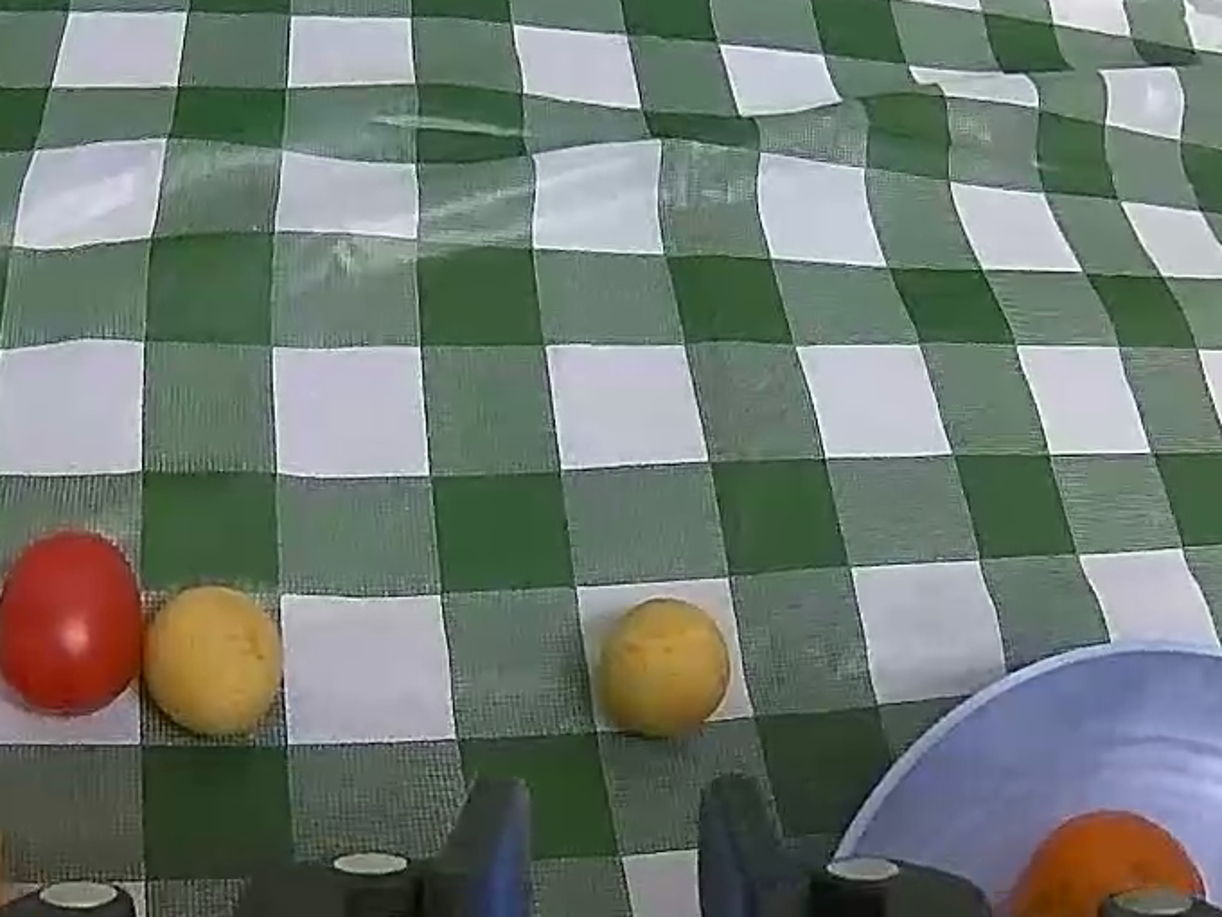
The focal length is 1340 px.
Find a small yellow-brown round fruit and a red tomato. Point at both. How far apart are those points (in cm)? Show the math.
Small yellow-brown round fruit: at (211, 642), depth ≈ 23.2 cm
Red tomato: at (72, 626), depth ≈ 22.4 cm
Difference across the image ≈ 2.4 cm
Depth difference = 23.2 - 22.4 = 0.8 cm
Distance = √(difference across the image² + depth difference²) = √(2.4² + 0.8²) = 2.5 cm
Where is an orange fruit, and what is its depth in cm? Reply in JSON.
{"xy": [1100, 853], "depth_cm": 23.8}
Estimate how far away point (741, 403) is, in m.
0.31
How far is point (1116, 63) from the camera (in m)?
0.42
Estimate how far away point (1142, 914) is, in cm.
9.2
